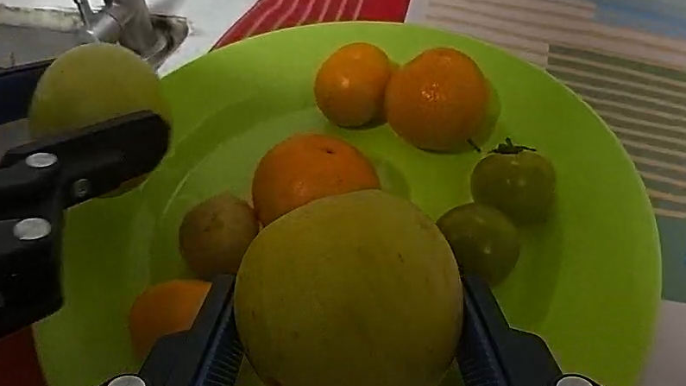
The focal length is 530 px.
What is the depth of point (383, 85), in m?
0.209
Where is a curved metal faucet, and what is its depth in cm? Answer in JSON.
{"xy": [122, 18], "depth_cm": 28.5}
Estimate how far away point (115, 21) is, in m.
0.279
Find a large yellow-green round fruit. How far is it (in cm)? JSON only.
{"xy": [348, 291], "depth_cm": 8.6}
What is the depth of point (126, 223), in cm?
18.7
